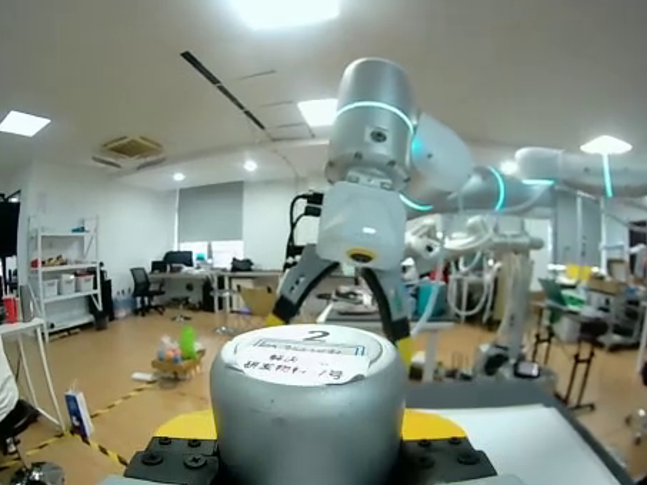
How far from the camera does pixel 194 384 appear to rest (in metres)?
2.138

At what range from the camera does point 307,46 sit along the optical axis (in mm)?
1993

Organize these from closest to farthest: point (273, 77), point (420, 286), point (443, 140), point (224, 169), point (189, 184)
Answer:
point (443, 140) → point (420, 286) → point (273, 77) → point (224, 169) → point (189, 184)

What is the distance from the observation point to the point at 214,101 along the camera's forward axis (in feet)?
8.979

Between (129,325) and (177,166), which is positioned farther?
(177,166)

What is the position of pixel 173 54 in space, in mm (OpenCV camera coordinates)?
(-1141, -1528, 1832)

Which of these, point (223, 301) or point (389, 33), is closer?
point (389, 33)

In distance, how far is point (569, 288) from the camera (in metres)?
3.383

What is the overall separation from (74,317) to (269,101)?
400.2cm

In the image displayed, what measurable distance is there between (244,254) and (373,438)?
17.789 feet

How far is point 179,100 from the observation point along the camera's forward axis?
2.576m

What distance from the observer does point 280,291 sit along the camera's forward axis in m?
0.303

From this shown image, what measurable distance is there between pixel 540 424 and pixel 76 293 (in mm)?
4875

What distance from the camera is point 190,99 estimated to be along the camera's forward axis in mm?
2597

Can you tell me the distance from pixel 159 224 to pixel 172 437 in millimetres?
6040

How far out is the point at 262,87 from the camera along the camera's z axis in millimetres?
2588

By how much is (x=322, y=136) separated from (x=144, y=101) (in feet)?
7.440

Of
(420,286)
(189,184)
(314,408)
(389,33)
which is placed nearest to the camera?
(314,408)

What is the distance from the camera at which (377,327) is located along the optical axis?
137.7cm

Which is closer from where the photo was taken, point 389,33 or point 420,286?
point 420,286

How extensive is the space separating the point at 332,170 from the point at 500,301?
4.262 meters

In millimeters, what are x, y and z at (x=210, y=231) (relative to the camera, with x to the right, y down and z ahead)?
(-2094, -236, 5380)

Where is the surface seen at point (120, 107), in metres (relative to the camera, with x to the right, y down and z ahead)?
(-2.048, -1.480, 2.388)
